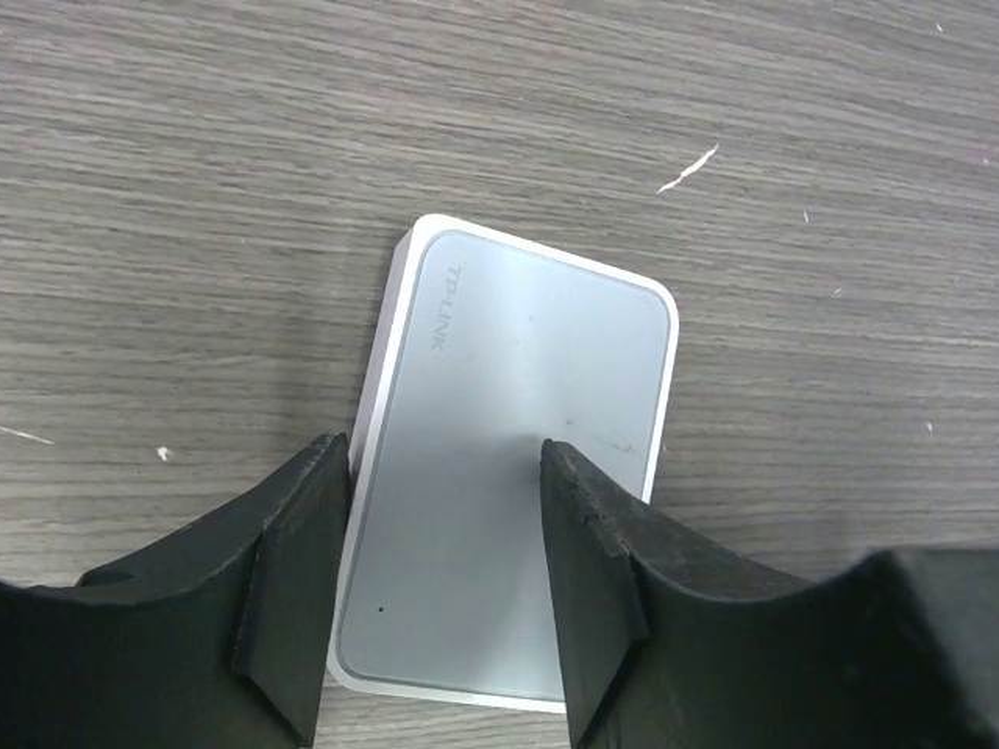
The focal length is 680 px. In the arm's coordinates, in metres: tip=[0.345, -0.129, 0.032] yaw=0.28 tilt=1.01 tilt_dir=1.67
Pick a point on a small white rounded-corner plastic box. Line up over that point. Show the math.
Small white rounded-corner plastic box: at (526, 345)
Going straight down, the gripper lands at: (442, 459)
Offset right in the picture: about 0.019 m
Offset up in the picture: about 0.026 m
Picture right, in the arm's axes = (cos(yaw), sin(yaw)) = (cos(0.28), sin(0.28)) = (0.961, 0.276)
Picture up, in the arm's axes = (-sin(yaw), cos(yaw)) = (-0.276, 0.961)
Move = offset right * picture right + offset up * picture up = 0.019 * (0.961, 0.276) + 0.026 * (-0.276, 0.961) = (0.011, 0.030) m
Goal = tip + move = (0.345, -0.129) + (0.011, 0.030) = (0.356, -0.099) m
Distance to move = sqrt(0.011^2 + 0.030^2) = 0.032 m
Lined up already (within 0.02 m)? 0.032 >= 0.02, so no
